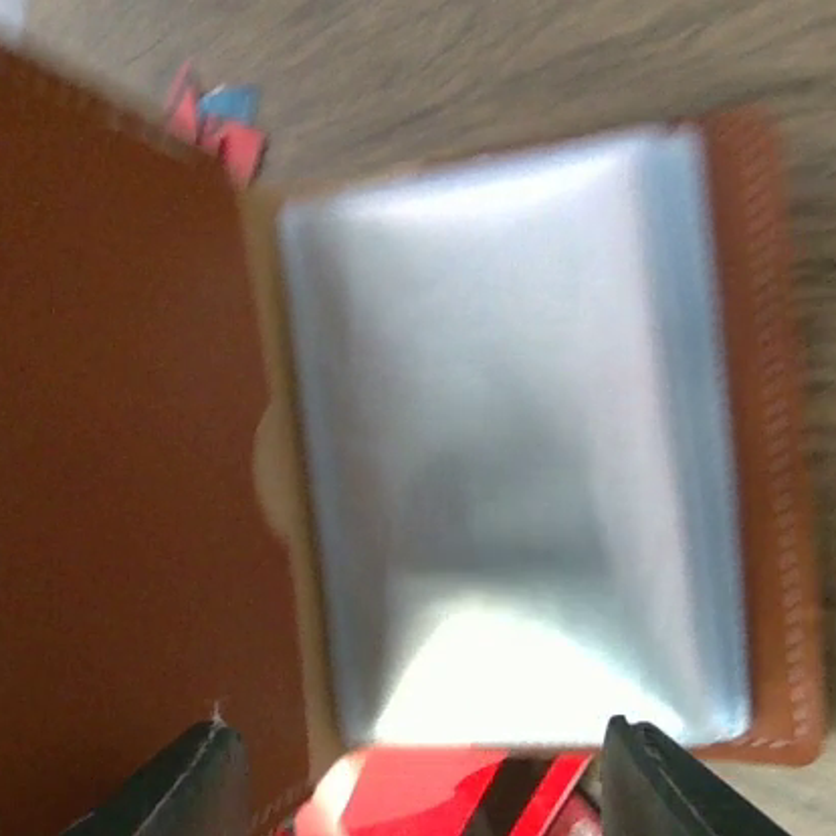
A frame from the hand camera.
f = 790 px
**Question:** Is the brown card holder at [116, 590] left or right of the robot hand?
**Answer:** left

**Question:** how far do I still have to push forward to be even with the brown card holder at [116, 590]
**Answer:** about 1.4 cm

